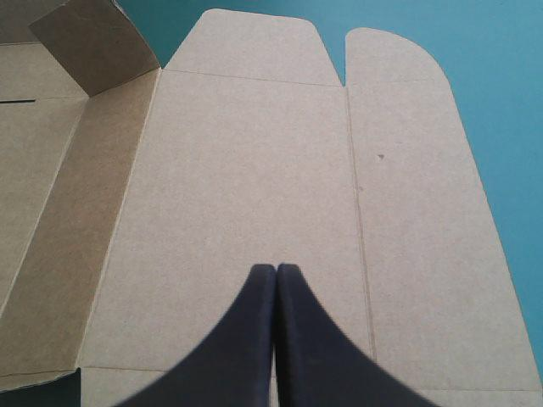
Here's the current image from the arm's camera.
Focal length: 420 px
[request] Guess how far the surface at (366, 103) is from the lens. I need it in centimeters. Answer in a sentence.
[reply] From where the picture was taken, the surface at (366, 103) is about 40.9 cm away.
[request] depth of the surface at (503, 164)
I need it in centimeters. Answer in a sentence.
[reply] The depth of the surface at (503, 164) is 34.6 cm.
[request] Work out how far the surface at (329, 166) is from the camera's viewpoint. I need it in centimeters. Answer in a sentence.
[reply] The range from the camera to the surface at (329, 166) is 35.0 cm.
